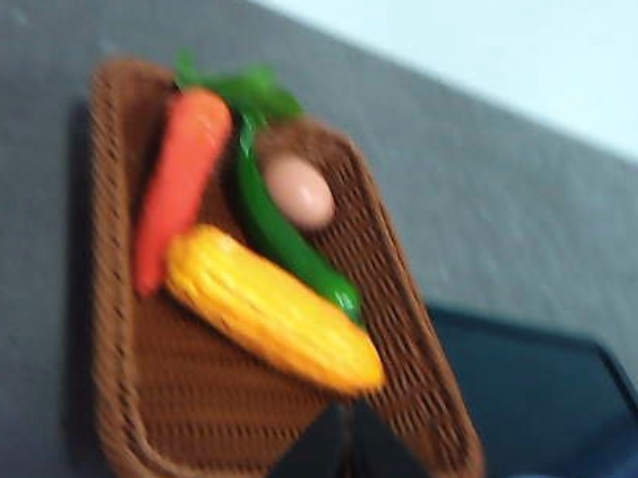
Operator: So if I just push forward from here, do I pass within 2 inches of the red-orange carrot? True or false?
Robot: false
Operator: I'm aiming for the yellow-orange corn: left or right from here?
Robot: left
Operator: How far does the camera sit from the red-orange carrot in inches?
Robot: 16.3 inches
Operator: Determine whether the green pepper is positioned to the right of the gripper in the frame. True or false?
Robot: false
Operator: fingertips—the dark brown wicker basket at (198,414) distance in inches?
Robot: 10.0 inches
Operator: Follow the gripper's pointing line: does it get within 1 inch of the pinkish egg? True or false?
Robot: false
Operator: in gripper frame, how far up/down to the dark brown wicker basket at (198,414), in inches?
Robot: 5.2 inches down
